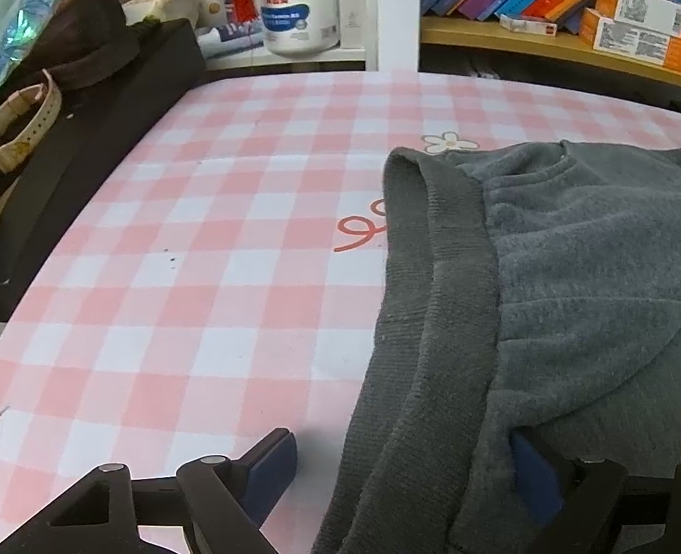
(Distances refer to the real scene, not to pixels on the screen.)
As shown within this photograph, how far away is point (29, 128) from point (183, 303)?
9.26 inches

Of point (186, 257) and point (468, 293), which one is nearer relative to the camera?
point (468, 293)

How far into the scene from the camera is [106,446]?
165 mm

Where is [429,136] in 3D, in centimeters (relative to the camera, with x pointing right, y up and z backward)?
(6.2, 10.3, -32.7)

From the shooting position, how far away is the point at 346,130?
1.111 ft

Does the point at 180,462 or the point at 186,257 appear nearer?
the point at 180,462

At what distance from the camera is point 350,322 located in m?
0.203

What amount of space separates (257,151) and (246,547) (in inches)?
11.51

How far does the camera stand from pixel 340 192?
27.6cm

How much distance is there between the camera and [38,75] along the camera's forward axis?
12.83 inches

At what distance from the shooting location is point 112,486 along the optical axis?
8.1 cm

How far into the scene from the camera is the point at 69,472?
15.6 cm

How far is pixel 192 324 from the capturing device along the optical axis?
0.686 feet

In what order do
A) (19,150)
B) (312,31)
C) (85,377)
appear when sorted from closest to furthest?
(85,377), (19,150), (312,31)

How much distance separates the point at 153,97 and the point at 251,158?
0.484 feet

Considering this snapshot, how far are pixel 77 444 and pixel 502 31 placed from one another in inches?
19.77

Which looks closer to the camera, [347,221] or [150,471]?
[150,471]

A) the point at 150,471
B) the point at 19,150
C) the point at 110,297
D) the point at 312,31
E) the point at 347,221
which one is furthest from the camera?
the point at 312,31

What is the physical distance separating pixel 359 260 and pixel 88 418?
0.147 meters

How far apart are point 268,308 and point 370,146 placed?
0.514ft

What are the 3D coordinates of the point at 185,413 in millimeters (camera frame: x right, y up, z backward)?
(-63, -52, -175)

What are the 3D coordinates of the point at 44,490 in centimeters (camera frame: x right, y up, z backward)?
(-12.4, -8.1, -15.0)

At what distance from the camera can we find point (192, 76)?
0.442 meters
